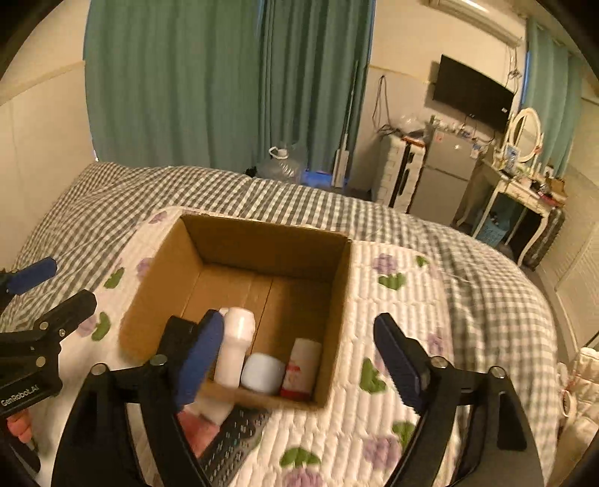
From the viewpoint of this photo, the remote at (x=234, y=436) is 19.2cm away.
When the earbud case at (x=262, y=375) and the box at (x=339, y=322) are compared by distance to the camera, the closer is the box.
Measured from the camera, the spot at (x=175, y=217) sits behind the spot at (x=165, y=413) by 35.6cm.
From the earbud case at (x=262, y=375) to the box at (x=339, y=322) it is 11.7cm.
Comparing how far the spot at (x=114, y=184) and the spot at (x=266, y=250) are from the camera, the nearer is the spot at (x=266, y=250).
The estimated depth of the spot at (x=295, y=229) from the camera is 26.1cm.
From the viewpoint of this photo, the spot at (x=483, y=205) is 144.1cm away.
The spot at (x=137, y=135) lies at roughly 81.3cm from the camera.
